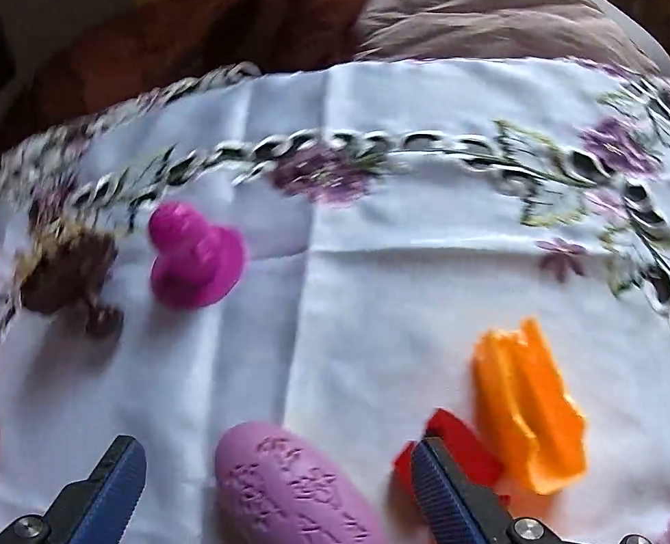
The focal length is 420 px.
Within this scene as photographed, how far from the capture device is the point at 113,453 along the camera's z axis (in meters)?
0.091

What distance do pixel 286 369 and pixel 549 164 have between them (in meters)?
0.200

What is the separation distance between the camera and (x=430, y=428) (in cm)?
14.7

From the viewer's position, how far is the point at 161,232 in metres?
0.192

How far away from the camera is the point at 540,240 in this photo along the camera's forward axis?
203 mm

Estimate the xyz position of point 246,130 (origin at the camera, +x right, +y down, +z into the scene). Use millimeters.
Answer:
(-62, -105, 293)

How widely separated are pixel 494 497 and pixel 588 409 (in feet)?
0.332

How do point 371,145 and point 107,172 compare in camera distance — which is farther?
point 107,172

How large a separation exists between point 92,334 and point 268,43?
0.440 meters

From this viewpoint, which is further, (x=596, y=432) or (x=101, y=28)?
(x=101, y=28)

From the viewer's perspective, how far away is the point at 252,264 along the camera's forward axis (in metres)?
0.220

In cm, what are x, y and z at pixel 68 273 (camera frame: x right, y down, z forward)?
(-13.3, -0.3, 18.2)

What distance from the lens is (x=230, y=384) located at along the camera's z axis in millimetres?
181

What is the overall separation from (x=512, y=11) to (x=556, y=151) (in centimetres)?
26.3

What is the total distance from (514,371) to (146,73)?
582 millimetres

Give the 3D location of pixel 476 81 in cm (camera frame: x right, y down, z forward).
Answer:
(11.4, -15.0, 29.3)

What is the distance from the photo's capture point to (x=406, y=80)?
30.5cm

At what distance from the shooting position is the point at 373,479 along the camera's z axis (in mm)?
149

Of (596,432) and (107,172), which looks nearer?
(596,432)

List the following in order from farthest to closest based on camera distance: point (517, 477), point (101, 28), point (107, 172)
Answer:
point (101, 28) > point (107, 172) > point (517, 477)

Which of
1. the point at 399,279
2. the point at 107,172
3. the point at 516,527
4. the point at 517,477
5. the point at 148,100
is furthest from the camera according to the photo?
the point at 148,100

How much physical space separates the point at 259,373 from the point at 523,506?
127 mm

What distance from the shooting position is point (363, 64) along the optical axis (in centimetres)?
33.2
